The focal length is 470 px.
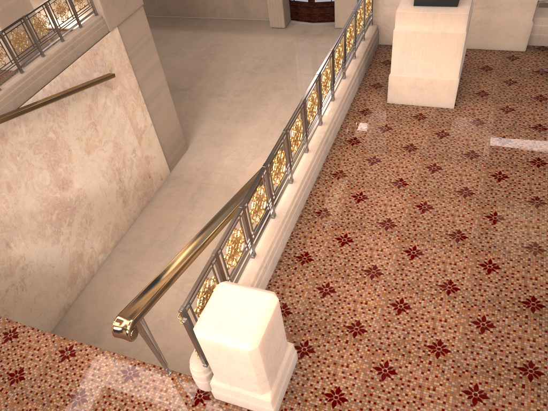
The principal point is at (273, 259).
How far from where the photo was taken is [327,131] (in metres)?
4.62

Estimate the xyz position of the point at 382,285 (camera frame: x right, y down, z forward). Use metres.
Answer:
(0.83, 0.20, 3.60)

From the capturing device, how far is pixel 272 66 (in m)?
12.2

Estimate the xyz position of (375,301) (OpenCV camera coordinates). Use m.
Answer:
(0.76, 0.31, 3.52)

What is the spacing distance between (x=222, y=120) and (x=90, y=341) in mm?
5918

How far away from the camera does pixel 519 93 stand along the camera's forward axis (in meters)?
5.00

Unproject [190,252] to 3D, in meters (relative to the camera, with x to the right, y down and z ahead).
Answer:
(-0.57, -0.05, 3.24)

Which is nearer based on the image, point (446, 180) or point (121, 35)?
point (446, 180)

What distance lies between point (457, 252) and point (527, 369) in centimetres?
105

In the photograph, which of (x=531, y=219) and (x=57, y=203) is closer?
(x=531, y=219)

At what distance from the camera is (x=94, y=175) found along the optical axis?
7.69 meters

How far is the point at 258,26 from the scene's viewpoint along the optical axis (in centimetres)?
1383

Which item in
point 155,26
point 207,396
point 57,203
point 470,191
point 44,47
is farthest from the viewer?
point 155,26

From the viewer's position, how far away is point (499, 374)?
3037 mm

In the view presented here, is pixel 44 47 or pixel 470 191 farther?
pixel 44 47

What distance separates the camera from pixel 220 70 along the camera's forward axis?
40.6 feet

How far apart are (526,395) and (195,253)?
7.56ft

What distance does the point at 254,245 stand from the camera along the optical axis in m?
3.58

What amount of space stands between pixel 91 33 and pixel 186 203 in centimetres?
323

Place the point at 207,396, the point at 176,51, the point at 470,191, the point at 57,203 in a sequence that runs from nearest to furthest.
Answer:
1. the point at 207,396
2. the point at 470,191
3. the point at 57,203
4. the point at 176,51

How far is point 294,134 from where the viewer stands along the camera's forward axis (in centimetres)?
393

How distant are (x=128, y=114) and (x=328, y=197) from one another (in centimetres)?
527

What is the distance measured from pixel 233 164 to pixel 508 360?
7.48 m
